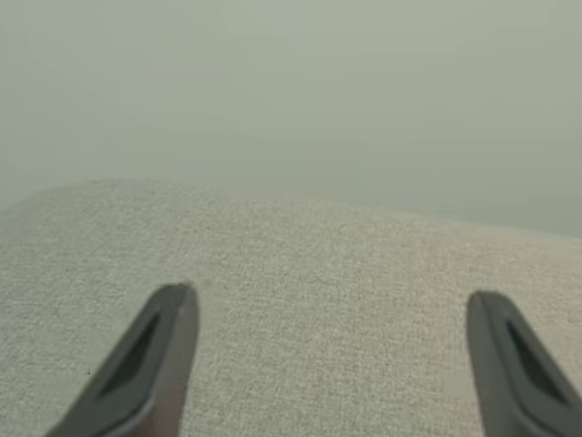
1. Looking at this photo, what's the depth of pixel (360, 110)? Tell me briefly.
From where the picture was taken, pixel (360, 110) is about 803 mm away.
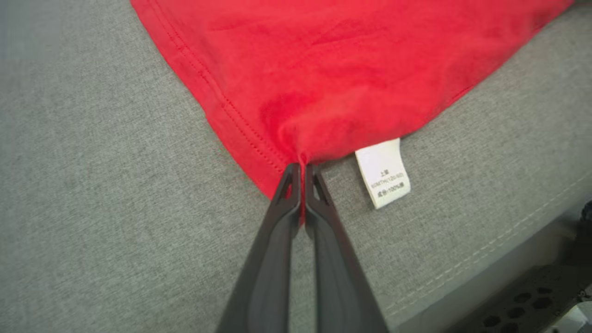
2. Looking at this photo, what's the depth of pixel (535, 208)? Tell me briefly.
From where the picture was taken, pixel (535, 208) is about 123 mm away.
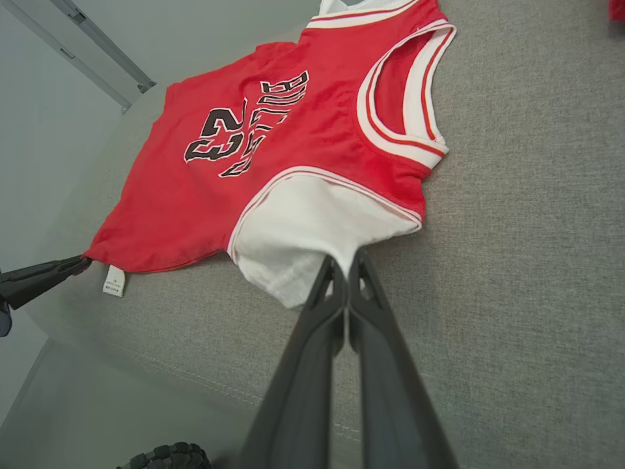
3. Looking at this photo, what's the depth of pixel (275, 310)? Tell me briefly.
From where the picture was taken, pixel (275, 310) is about 245 mm away.
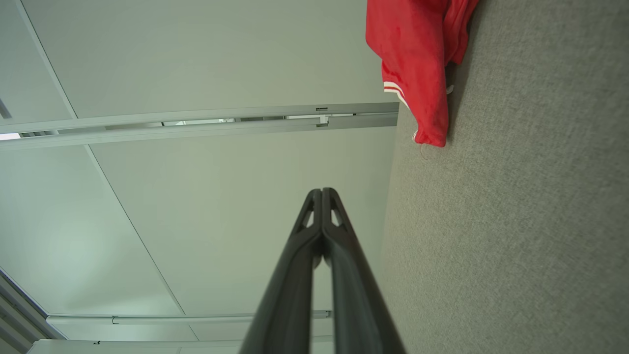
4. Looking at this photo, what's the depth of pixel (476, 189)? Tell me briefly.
From where the picture was taken, pixel (476, 189) is about 166 mm away.
